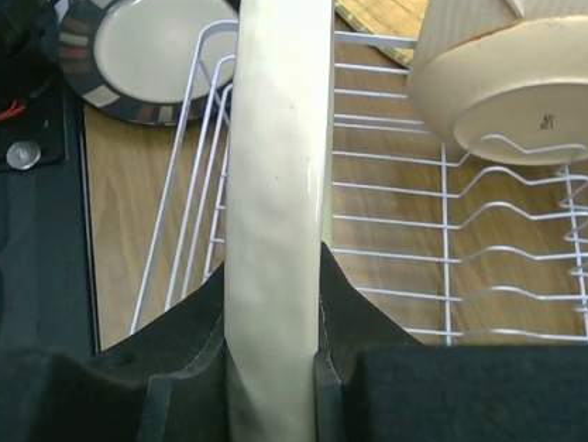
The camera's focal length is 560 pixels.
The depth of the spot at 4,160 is 19.8in.
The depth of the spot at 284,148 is 3.1in.
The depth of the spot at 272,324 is 3.2in.
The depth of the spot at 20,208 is 19.1in.
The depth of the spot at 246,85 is 3.2in.
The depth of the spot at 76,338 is 17.3in.
